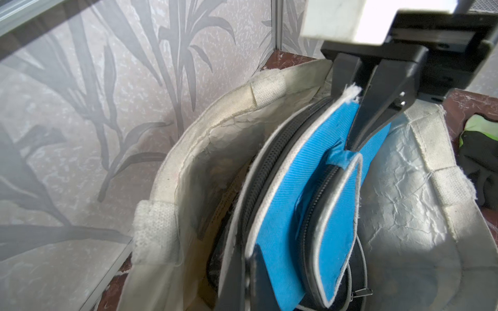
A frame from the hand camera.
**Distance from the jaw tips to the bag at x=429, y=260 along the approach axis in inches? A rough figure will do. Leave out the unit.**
3

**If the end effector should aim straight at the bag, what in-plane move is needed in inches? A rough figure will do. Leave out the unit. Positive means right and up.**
[8, -4]

